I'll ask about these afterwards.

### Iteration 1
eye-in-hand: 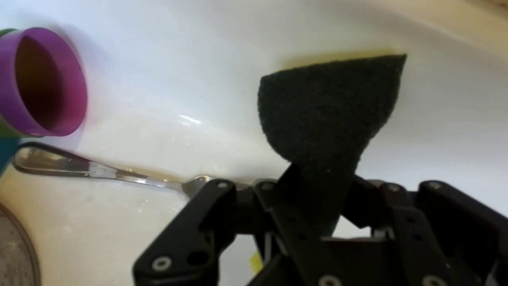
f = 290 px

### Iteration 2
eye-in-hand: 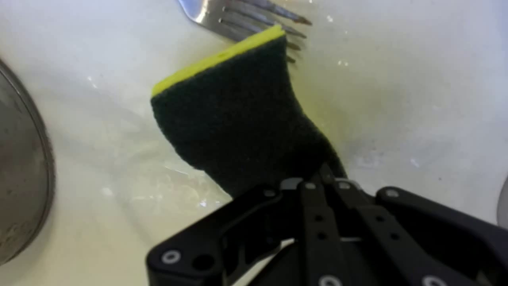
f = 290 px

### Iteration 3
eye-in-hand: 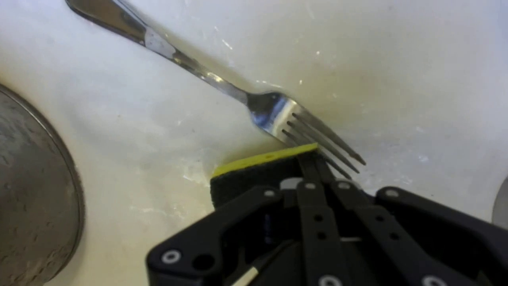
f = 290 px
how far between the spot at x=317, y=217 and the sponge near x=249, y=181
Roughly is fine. approx. 78 mm
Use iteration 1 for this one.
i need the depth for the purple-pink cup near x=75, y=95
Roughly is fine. approx. 240 mm
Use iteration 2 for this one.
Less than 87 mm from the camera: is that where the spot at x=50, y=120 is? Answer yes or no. no
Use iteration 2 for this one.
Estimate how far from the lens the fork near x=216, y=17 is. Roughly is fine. approx. 164 mm
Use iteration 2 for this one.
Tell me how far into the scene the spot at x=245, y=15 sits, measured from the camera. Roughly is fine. approx. 162 mm
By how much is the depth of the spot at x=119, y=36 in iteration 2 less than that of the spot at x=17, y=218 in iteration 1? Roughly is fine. 52 mm
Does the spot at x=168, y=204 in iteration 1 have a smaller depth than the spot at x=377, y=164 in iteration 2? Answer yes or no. no
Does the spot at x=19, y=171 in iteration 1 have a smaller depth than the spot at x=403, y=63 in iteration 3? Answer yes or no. no
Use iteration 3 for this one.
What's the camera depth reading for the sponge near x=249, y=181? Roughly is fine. approx. 172 mm
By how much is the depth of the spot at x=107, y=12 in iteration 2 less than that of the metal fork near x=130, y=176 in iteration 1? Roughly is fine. 71 mm
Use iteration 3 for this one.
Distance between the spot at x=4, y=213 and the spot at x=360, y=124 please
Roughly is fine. approx. 213 mm
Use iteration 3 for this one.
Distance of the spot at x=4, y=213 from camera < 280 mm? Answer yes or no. yes
